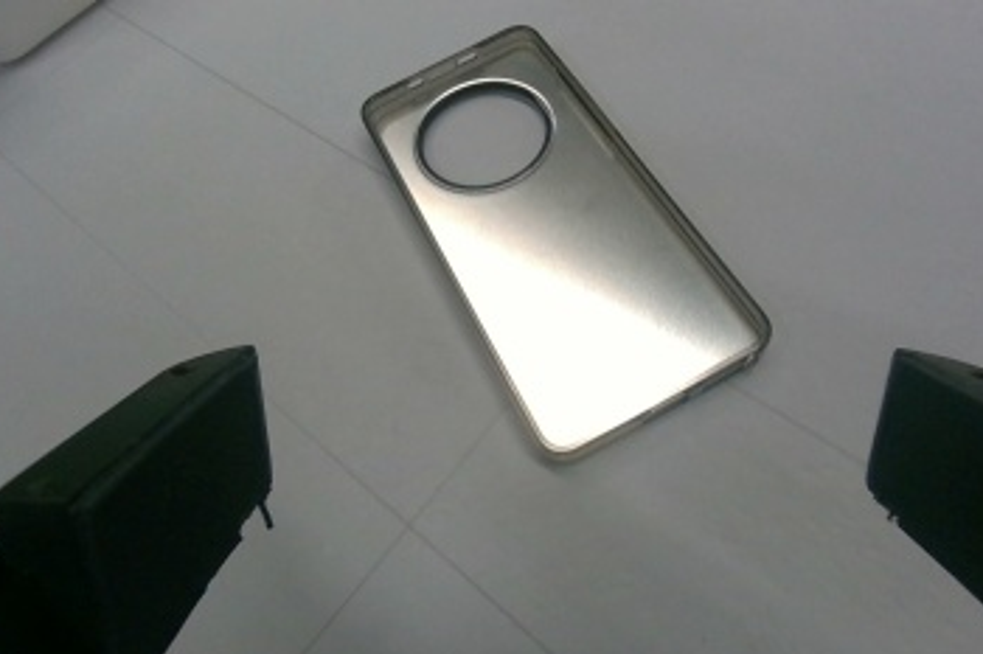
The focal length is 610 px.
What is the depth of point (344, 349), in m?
0.21
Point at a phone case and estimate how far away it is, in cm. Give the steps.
Location: (577, 282)
Opposite edges: (455, 287), (655, 179)
Size in the image = sqrt((655 - 455)^2 + (287 - 179)^2) = 227 px
Actual size ≈ 8.2 cm
Distance from the camera = focal length * actual size / size in the image = 610 * 8.2 / 227 = 22.0 cm
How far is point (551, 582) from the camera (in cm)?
17.1
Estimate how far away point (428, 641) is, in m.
0.17
